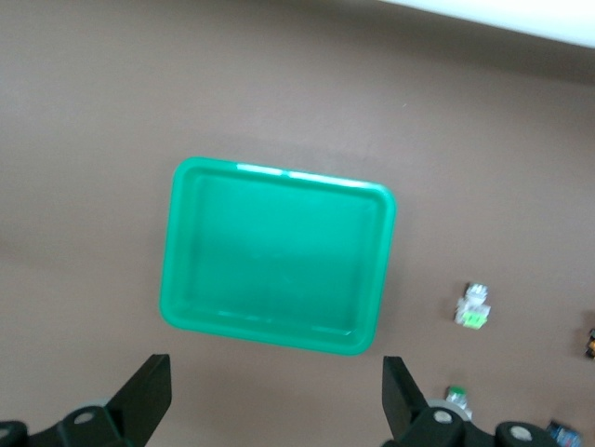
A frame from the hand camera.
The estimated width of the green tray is 33.0cm.
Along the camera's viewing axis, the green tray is 57.2cm out.
